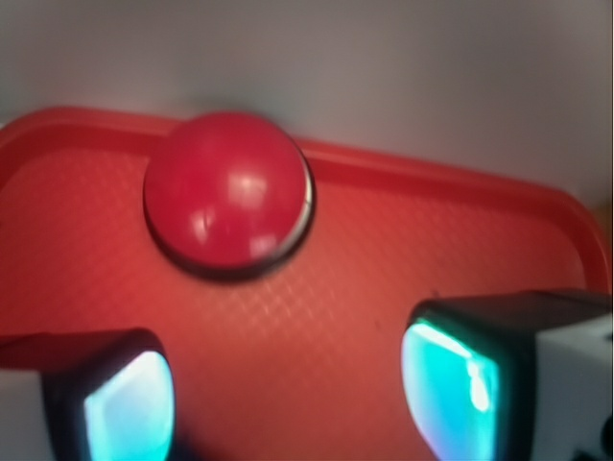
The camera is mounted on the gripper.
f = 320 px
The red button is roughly 0.073 meters across.
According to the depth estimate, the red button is 0.128 meters from the camera.
